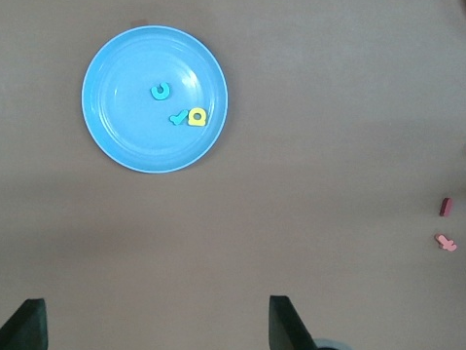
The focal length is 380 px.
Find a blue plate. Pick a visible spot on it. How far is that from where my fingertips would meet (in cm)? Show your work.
Where the fingertips would meet: pixel (160, 306), depth ≈ 16.4 cm
Blue plate: pixel (129, 124), depth ≈ 53.5 cm
Forward = object depth − fingertip depth = 53.5 − 16.4 = 37.1 cm
Right of the fingertips ≈ -6.6 cm
Down from the fingertips ≈ -11.7 cm
Total distance = √(forward² + right² + down²) = √(37.1² + (-6.6)² + (-11.7)²) = 39.5 cm
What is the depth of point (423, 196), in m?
0.563
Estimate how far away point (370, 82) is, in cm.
53.5
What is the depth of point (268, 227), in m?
0.567
